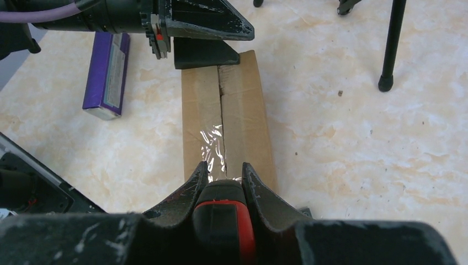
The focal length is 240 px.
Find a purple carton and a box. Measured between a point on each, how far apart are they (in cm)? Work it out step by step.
Purple carton: pixel (109, 56), depth ≈ 43.5 cm
Box: pixel (226, 133), depth ≈ 26.8 cm
Gap across the image ≈ 26.2 cm
Depth gap = 43.5 - 26.8 = 16.7 cm
Distance = sqrt(gap across the image^2 + depth gap^2) = sqrt(26.2^2 + 16.7^2) = 31.1 cm
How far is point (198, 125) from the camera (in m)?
0.277
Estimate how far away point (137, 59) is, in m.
0.481
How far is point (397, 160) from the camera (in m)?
0.326
